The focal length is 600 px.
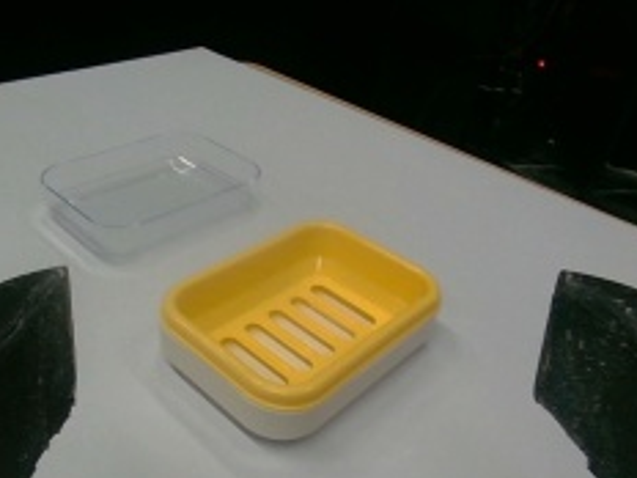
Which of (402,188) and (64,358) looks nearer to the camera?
(64,358)

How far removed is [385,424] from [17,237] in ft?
0.824

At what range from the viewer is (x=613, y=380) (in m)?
0.083

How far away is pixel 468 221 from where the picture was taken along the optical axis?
0.455 meters

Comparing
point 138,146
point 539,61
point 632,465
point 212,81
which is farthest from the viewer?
point 539,61

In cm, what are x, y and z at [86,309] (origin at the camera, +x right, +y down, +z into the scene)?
(-12.8, 3.8, 31.4)

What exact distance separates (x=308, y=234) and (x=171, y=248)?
0.301ft

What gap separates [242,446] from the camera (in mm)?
256

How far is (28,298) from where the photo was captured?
2.81 inches

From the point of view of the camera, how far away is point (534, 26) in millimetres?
1839

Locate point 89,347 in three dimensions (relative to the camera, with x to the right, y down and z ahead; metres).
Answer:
(-0.117, 0.055, 0.290)

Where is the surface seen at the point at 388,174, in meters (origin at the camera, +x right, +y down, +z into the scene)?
(0.055, -0.052, 0.503)

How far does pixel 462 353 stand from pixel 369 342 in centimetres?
8.3

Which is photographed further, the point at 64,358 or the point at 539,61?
the point at 539,61

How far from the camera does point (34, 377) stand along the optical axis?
71 millimetres

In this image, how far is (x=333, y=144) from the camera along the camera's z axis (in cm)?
54.2

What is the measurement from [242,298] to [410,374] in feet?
0.312

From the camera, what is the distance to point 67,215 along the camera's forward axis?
0.386 m

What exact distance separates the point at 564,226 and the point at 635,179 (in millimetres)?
1591

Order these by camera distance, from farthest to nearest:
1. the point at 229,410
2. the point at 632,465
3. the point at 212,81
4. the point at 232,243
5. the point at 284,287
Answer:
the point at 212,81 > the point at 232,243 > the point at 284,287 > the point at 229,410 > the point at 632,465

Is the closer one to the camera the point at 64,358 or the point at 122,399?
the point at 64,358

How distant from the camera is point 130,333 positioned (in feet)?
0.996

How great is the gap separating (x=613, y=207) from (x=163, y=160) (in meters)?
1.646
